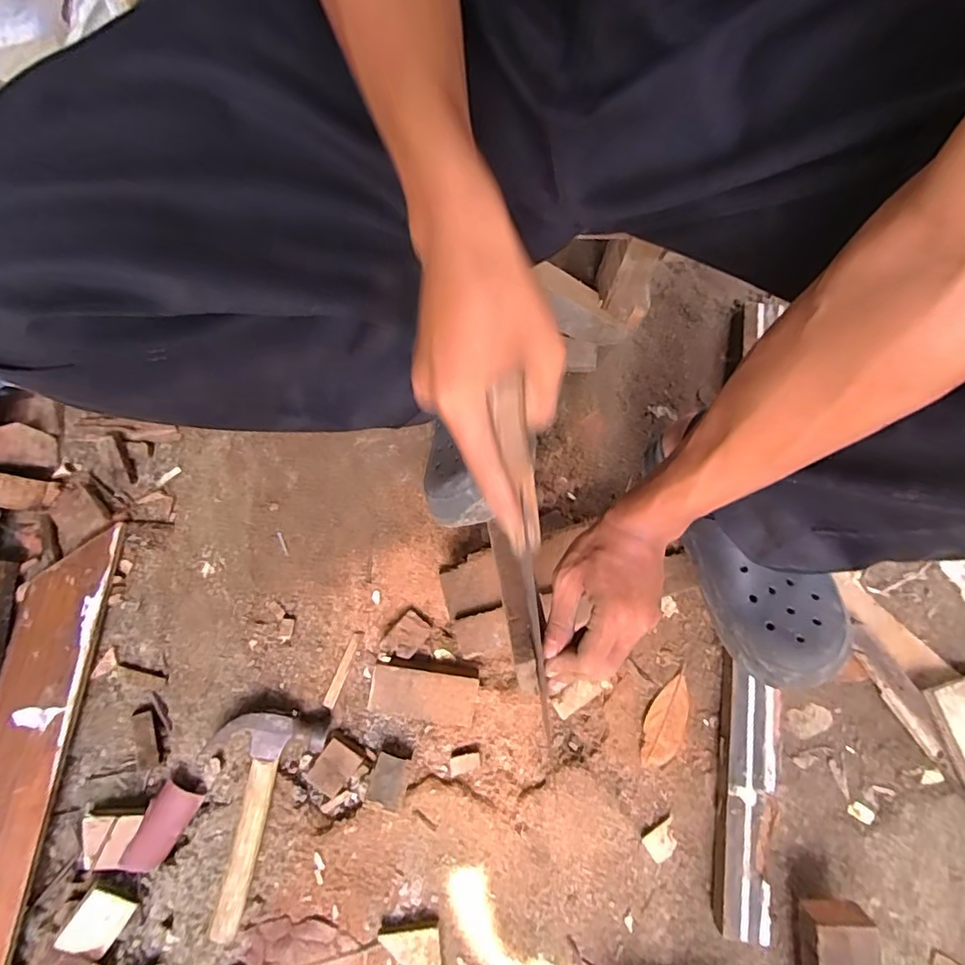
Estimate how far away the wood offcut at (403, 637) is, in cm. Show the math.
Edge pixels: (382, 655), (422, 615)
Physical size ≈ 6.5 cm
Apparent size = √((422 - 382)² + (655 - 615)²) = 57 px
Focal length ≈ 540 px
Depth = focal length × physical size / apparent size = 540 × 6.5 / 57 = 61.6 cm
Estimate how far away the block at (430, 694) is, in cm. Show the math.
Edge pixels: (370, 687), (476, 704)
Physical size ≈ 12.2 cm
Apparent size = √((476 - 370)² + (704 - 687)²) = 107 px
Depth = focal length × physical size / apparent size = 540 × 12.2 / 107 = 61.6 cm
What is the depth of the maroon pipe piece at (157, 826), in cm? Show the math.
Edge pixels: (192, 774), (128, 873)
Physical size ≈ 12.7 cm
Apparent size = √((192 - 128)² + (873 - 774)²) = 118 px
Depth = focal length × physical size / apparent size = 540 × 12.7 / 118 = 58.1 cm
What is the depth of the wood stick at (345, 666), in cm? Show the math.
Edge pixels: (359, 632), (327, 708)
Physical size ≈ 9.6 cm
Apparent size = √((359 - 327)² + (708 - 632)²) = 82 px
Depth = focal length × physical size / apparent size = 540 × 9.6 / 82 = 63.2 cm
